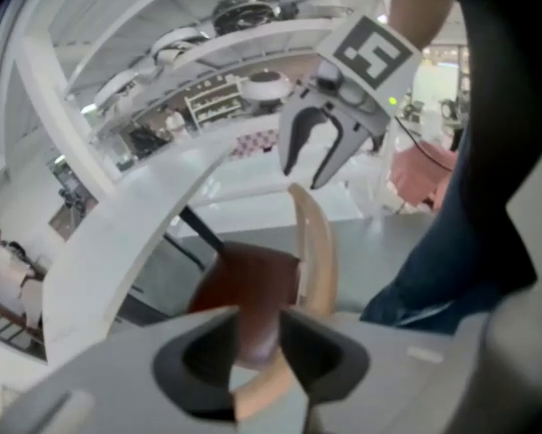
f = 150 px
**Question:** which one closer to camera, the spot at x=314, y=157 or the spot at x=343, y=146? Answer in a sentence.
**Answer:** Pretty sure it's the spot at x=343, y=146.

**Question:** which one closer to camera, the spot at x=266, y=126 or the spot at x=230, y=214? Answer in a sentence.
**Answer:** Pretty sure it's the spot at x=266, y=126.

**Question:** which one closer to camera, the spot at x=120, y=245 or the spot at x=278, y=172? Answer in a sentence.
**Answer:** Pretty sure it's the spot at x=120, y=245.

